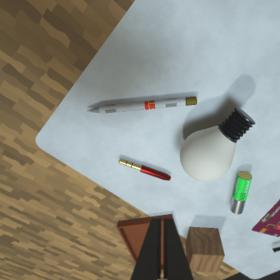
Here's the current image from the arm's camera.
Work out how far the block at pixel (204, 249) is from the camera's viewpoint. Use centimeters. 30.5 cm
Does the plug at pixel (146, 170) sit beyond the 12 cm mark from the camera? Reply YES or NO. YES
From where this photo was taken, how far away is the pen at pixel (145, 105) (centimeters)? 23.0 cm
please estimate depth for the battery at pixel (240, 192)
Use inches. 10.6 in
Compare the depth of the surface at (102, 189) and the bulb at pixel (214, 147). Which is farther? the surface at (102, 189)
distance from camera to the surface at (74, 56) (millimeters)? 222 mm
